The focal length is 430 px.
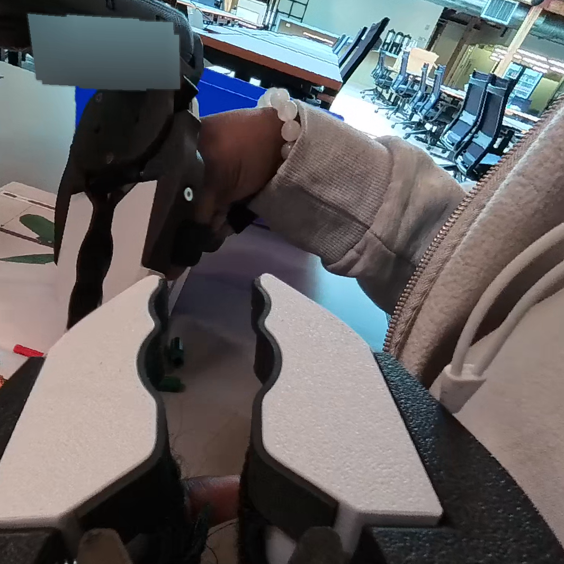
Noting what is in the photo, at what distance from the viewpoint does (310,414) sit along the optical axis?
7.9cm

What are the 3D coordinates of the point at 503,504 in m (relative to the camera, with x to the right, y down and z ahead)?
(0.032, 0.034, 0.068)

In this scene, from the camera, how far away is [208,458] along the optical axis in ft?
0.63

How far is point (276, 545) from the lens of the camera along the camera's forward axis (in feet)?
0.56

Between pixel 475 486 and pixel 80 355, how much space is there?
0.254 ft

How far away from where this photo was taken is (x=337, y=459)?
7.2cm

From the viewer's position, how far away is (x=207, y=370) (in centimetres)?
24.2

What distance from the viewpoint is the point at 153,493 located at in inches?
2.63

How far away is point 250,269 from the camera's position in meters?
0.37

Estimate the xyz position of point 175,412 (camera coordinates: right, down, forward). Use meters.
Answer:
(-0.056, 0.067, 0.206)

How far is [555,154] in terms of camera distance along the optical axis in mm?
204

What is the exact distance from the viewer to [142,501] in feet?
0.21

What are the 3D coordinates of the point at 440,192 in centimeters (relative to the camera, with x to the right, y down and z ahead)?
(8.8, -5.0, 27.5)
